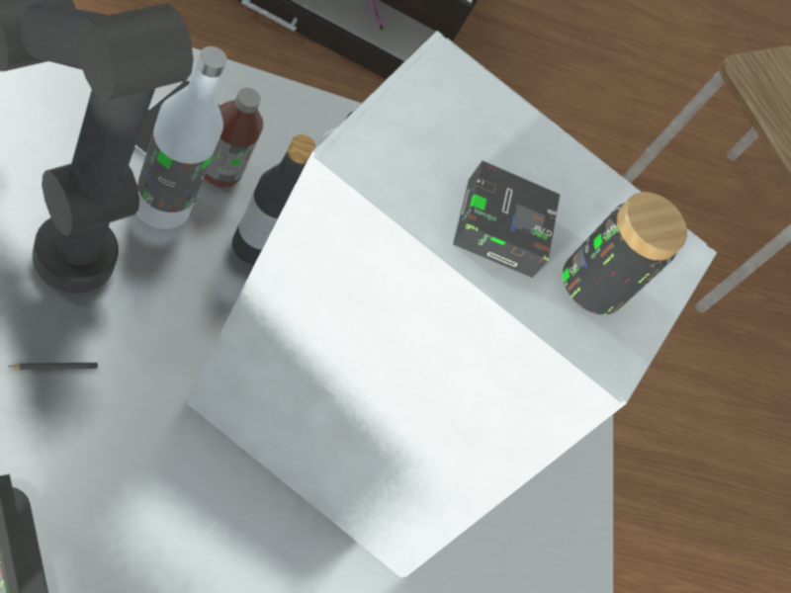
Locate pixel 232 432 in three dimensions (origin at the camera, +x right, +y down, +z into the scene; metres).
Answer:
(-0.194, 0.162, 1.393)

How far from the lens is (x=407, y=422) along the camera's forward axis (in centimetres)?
117.5

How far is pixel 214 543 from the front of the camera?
133.8 cm

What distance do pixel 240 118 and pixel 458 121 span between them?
48.2cm

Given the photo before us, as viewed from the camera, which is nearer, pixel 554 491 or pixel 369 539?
pixel 369 539

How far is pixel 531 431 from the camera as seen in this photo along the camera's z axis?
1.07m

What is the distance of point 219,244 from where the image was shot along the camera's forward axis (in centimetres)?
153.4

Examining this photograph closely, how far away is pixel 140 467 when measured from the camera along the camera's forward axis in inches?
53.17

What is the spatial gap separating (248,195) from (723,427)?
1.53 meters

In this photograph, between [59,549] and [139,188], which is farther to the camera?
[139,188]

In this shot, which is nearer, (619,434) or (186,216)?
(186,216)

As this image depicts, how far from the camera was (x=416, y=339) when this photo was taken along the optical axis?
107.8cm

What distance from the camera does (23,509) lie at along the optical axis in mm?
1271

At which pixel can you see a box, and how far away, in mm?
(507, 219), 992 mm

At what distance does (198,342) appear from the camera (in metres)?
1.46

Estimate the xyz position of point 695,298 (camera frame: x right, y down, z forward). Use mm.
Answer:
(734, 6, 2862)

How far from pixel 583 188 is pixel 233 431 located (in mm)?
543

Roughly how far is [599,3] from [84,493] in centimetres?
240.8
